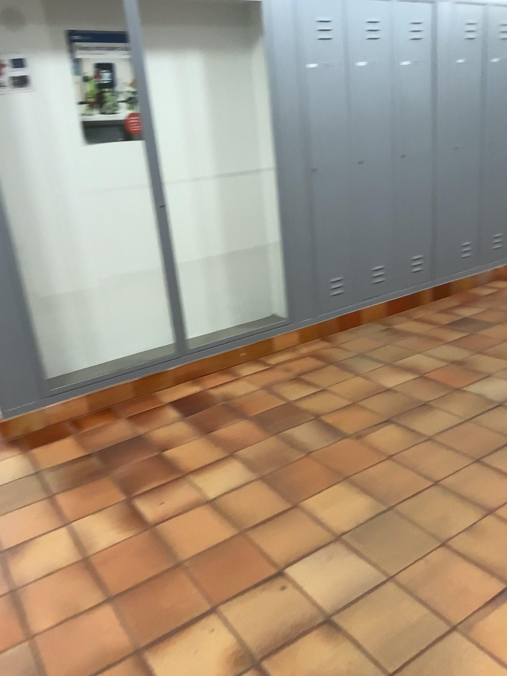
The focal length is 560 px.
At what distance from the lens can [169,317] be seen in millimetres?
3611

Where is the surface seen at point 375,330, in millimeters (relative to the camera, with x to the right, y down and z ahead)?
(868, -4, 3963)

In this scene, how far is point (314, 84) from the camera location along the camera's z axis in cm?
358

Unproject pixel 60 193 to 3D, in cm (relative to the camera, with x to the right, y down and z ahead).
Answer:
(-111, -80, 323)

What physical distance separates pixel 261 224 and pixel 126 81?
1.28 meters

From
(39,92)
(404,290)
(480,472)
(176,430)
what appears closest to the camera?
(480,472)

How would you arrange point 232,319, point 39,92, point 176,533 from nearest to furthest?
point 176,533, point 39,92, point 232,319

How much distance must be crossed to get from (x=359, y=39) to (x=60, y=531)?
3.35 meters

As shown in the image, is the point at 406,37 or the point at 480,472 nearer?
the point at 480,472

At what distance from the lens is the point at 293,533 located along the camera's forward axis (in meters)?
2.03

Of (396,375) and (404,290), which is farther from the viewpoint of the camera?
(404,290)

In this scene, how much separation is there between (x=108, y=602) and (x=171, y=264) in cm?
219

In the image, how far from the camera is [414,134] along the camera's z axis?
4.15 meters

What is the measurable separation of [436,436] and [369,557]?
86 centimetres

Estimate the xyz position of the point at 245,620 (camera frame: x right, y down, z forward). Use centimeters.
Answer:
(-2, 87, 168)

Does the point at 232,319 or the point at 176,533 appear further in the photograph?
the point at 232,319

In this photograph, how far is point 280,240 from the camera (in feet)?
12.1

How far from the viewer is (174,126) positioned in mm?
3525

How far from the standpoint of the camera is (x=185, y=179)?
11.9ft

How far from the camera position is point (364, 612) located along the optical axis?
1665 mm

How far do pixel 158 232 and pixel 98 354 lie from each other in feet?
2.84

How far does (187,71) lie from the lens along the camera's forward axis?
11.4 ft

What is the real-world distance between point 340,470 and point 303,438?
32 cm
